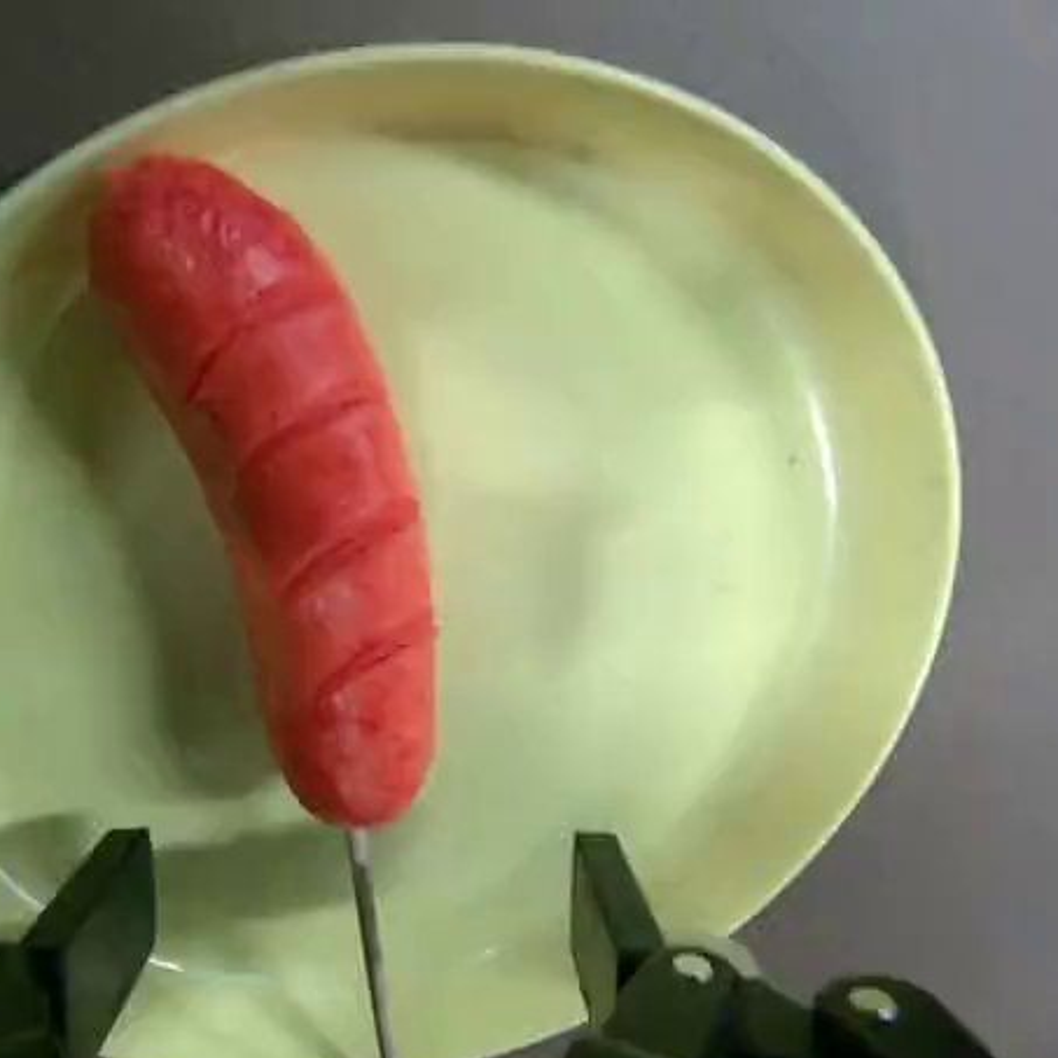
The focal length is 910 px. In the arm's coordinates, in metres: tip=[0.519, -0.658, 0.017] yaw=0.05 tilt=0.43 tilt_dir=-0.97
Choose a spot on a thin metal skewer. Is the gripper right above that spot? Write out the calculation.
Thin metal skewer: pixel (370, 958)
Going straight down, the gripper lands at: (367, 867)
Gap right in the picture: about -0.001 m
Gap up in the picture: about -0.019 m
Picture right, in the arm's axes = (cos(yaw), sin(yaw)) = (cos(0.05), sin(0.05)) = (0.999, 0.050)
Picture up, in the arm's axes = (-sin(yaw), cos(yaw)) = (-0.050, 0.999)
Move = gap right * picture right + gap up * picture up = -0.001 * (0.999, 0.050) + (-0.019) * (-0.050, 0.999) = (0.000, -0.019) m
New position = tip + move = (0.519, -0.658) + (0.000, -0.019) = (0.519, -0.677) m
Distance to move = sqrt(0.000^2 + (-0.019)^2) = 0.019 m
Lined up (within 0.02 m)? 0.019 < 0.02, so yes
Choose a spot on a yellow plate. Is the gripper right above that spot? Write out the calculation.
Yellow plate: pixel (643, 512)
Going straight down, the gripper lands at: (367, 867)
Gap right in the picture: about 0.055 m
Gap up in the picture: about 0.051 m
Picture right, in the arm's axes = (cos(yaw), sin(yaw)) = (cos(0.05), sin(0.05)) = (0.999, 0.050)
Picture up, in the arm's axes = (-sin(yaw), cos(yaw)) = (-0.050, 0.999)
Move = gap right * picture right + gap up * picture up = 0.055 * (0.999, 0.050) + 0.051 * (-0.050, 0.999) = (0.052, 0.054) m
New position = tip + move = (0.519, -0.658) + (0.052, 0.054) = (0.571, -0.604) m
Distance to move = sqrt(0.052^2 + 0.054^2) = 0.075 m
Lined up (within 0.02 m)? 0.075 >= 0.02, so no
